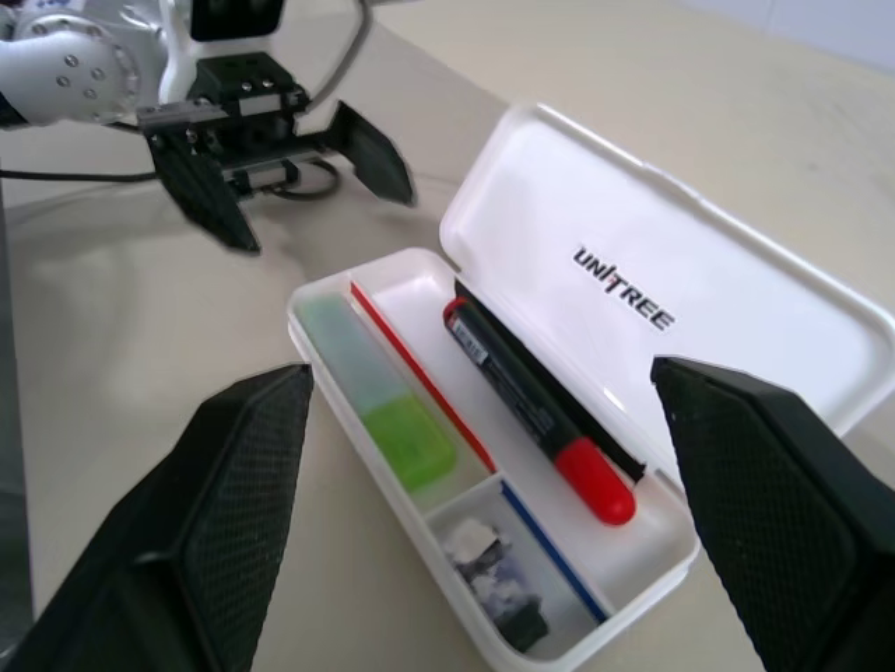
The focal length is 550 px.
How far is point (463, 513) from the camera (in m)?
0.212
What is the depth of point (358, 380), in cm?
24.2
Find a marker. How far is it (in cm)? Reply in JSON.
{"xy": [574, 454], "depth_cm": 21.6}
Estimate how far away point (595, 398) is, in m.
0.237
